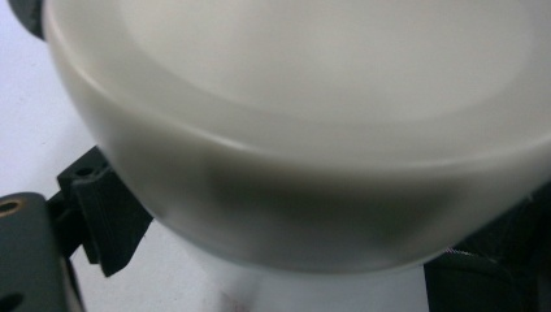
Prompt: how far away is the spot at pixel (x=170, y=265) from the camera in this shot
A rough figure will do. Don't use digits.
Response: one hundred fifty-six millimetres

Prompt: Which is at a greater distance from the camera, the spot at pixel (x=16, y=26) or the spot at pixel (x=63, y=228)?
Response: the spot at pixel (x=16, y=26)

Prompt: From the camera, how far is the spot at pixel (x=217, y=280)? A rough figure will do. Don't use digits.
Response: one hundred fifty-one millimetres

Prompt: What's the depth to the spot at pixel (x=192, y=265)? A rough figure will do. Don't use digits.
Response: one hundred fifty-six millimetres

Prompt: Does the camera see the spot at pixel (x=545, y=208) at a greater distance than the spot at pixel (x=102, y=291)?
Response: no

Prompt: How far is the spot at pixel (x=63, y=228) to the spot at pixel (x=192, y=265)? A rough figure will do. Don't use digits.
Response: ninety-eight millimetres

